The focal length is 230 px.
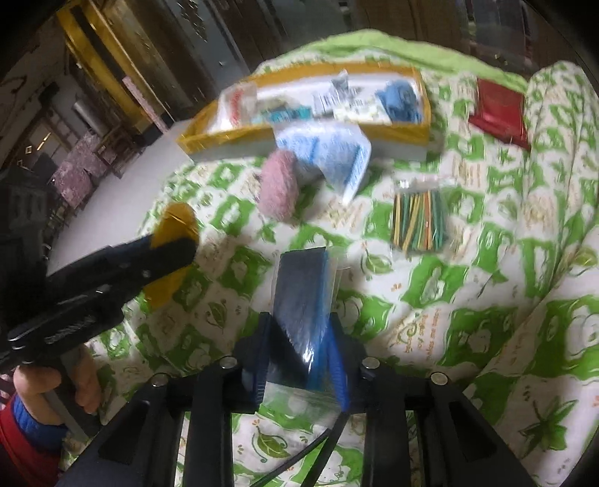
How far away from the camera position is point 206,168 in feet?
0.875

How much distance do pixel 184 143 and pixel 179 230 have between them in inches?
6.71

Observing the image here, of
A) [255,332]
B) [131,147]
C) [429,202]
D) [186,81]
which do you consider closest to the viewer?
[255,332]

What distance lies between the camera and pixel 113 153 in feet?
6.443

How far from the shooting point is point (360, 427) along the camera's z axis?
10.6 centimetres

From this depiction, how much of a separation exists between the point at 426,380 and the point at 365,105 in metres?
0.241

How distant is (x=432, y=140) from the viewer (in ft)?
0.598

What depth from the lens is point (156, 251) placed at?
121 mm

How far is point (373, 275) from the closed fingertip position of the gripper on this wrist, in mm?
59

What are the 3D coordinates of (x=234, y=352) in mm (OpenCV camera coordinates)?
(-25, 38, 86)

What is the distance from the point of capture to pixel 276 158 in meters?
0.168

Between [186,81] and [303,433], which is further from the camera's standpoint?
[186,81]

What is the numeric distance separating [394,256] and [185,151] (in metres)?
0.278

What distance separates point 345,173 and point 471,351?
15.6 centimetres

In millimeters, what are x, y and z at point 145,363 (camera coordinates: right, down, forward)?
(-137, 96, 162)

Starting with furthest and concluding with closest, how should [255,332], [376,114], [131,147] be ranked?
1. [131,147]
2. [376,114]
3. [255,332]

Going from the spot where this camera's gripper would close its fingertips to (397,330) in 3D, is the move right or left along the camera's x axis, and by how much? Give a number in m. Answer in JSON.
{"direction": "right", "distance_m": 0.060}

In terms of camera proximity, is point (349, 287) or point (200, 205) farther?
point (200, 205)

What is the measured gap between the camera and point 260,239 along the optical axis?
0.617 feet

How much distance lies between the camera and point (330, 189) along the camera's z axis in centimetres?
19.1

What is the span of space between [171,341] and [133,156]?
288.0cm

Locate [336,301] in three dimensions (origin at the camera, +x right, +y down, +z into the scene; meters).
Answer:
(0.027, 0.028, 0.149)

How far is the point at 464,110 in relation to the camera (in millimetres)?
177

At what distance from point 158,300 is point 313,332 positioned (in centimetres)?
11.5

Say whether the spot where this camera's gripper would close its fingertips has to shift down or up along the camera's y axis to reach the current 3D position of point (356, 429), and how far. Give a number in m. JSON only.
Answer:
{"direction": "down", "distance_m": 0.065}

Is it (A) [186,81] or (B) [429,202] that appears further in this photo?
(A) [186,81]

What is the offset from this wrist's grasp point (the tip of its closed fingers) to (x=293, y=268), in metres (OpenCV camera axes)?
(-0.002, -0.031, 0.001)
